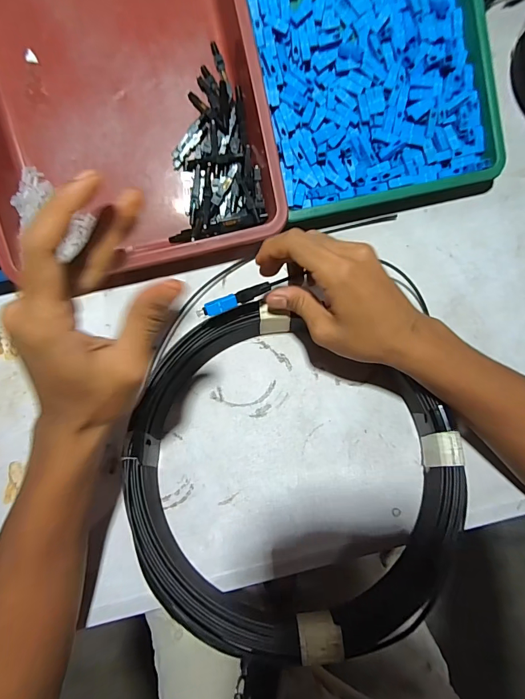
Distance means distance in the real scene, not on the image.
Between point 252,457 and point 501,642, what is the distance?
985mm

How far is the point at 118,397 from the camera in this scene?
216mm

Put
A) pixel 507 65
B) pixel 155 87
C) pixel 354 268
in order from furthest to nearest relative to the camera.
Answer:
pixel 507 65 > pixel 155 87 > pixel 354 268

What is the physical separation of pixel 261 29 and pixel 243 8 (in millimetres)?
31

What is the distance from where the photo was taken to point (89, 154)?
0.388 m

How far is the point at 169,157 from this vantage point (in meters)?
0.392

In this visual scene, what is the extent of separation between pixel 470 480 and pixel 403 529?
75 millimetres

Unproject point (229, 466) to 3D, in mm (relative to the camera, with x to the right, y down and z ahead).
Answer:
(-29, 101, 331)

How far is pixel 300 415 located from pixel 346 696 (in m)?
0.309

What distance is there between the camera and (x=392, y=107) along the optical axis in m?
0.382

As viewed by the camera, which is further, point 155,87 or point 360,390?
point 155,87

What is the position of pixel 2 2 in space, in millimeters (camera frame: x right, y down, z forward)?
(-246, -329, 364)

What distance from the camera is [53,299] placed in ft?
0.613

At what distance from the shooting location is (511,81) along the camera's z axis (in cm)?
44.9

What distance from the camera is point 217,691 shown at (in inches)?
15.81

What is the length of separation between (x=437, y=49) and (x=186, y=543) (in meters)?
0.520

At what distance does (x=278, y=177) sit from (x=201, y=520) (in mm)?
313

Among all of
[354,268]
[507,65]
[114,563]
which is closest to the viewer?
[354,268]

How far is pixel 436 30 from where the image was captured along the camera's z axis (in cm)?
38.5

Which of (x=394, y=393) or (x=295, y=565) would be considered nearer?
(x=295, y=565)

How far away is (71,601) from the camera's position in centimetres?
26.5

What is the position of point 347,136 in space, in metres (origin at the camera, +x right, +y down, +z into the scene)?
(0.087, -0.218, 0.393)

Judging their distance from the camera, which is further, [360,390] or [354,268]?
[360,390]
